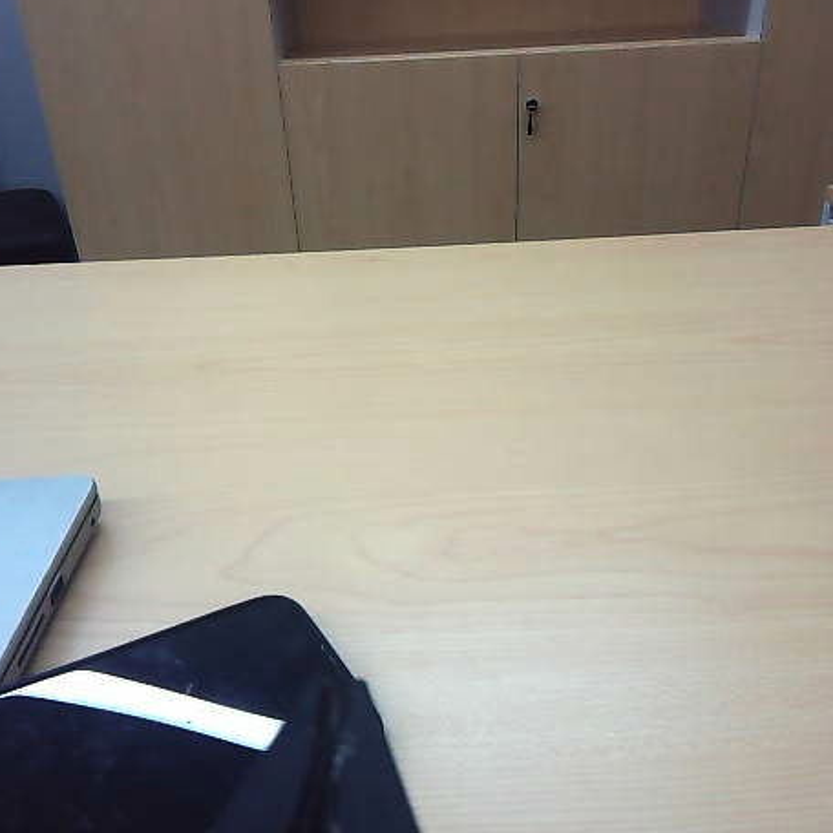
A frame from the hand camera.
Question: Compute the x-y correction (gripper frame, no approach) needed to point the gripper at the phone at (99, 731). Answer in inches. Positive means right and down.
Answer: (-3.6, 5.5)

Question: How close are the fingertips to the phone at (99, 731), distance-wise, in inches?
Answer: 7.6

